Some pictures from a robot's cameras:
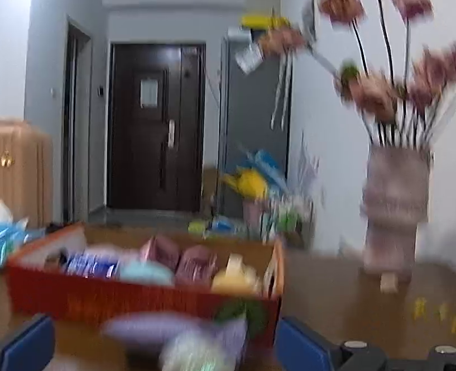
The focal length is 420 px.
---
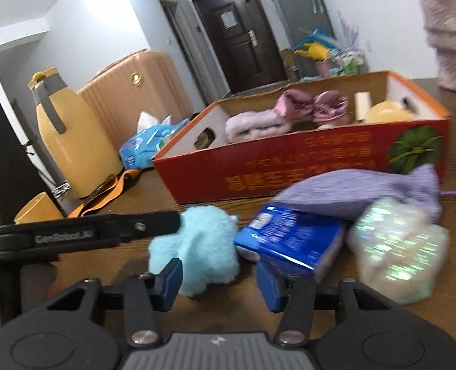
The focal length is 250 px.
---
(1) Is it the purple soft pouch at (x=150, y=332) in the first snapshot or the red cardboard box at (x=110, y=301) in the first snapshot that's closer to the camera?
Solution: the purple soft pouch
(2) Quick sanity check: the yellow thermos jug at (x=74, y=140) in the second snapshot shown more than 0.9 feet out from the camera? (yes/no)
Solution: yes
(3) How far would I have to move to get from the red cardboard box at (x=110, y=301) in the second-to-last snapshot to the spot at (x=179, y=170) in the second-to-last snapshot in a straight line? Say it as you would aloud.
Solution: fifteen feet
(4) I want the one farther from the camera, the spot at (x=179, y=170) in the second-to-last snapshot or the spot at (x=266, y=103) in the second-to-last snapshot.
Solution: the spot at (x=179, y=170) in the second-to-last snapshot
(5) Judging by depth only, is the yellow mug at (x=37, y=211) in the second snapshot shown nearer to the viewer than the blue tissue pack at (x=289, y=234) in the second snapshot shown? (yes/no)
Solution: no
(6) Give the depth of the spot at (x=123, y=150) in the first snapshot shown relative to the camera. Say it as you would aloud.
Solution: sixteen feet
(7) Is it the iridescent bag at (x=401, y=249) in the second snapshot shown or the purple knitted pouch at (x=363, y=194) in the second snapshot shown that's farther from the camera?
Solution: the purple knitted pouch
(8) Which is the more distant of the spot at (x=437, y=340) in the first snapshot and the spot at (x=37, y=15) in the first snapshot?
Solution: the spot at (x=37, y=15) in the first snapshot
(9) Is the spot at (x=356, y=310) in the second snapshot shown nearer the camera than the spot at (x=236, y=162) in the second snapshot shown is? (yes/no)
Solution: yes
